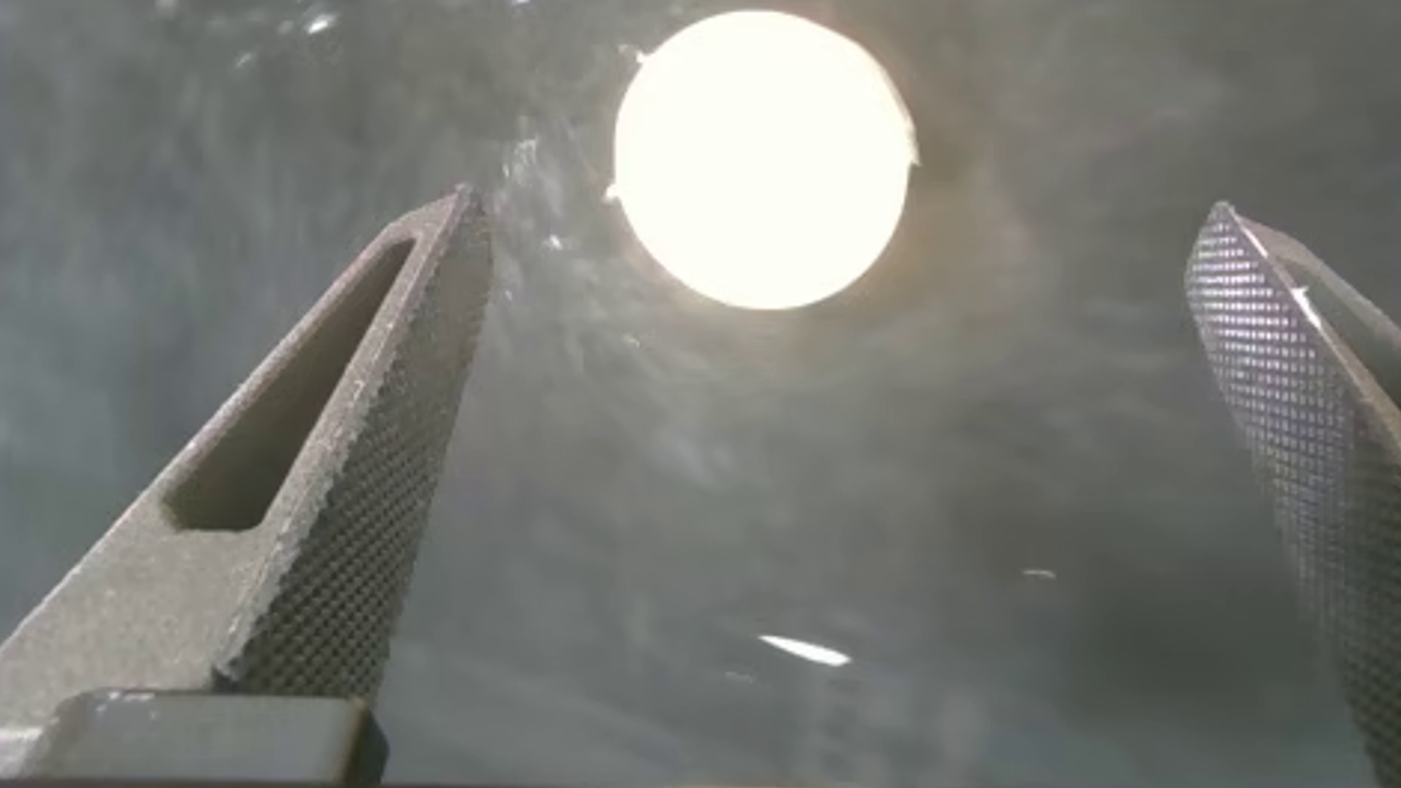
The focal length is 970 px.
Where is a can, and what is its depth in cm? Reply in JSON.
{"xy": [759, 159], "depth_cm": 21.4}
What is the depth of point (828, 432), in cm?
27.0
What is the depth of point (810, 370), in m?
0.266
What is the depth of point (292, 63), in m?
0.283
